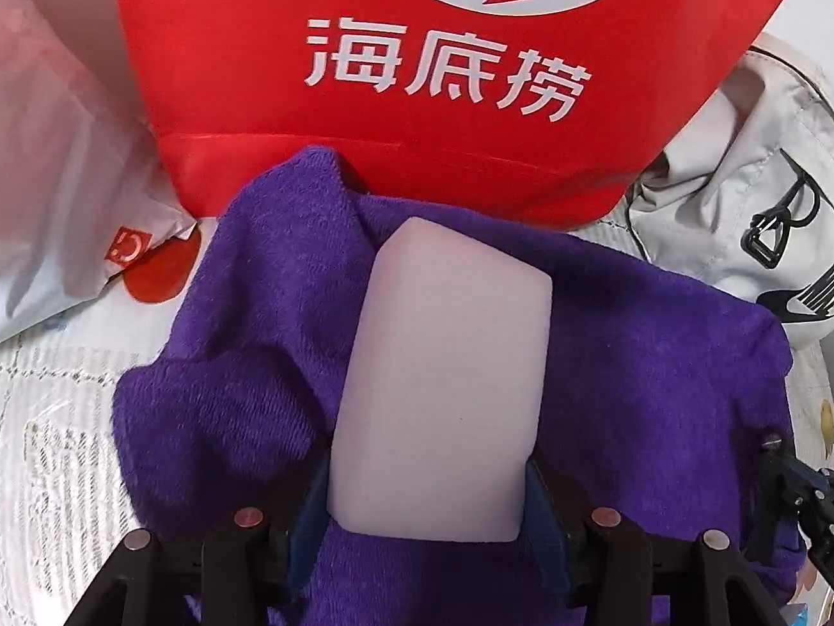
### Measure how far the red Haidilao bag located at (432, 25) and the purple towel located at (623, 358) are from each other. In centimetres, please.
17.3 centimetres

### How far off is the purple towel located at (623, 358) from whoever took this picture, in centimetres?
18.5 centimetres

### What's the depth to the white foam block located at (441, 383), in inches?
3.7 inches

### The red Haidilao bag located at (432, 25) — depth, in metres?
0.090 metres

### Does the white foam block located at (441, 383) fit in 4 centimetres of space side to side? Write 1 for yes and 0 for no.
0

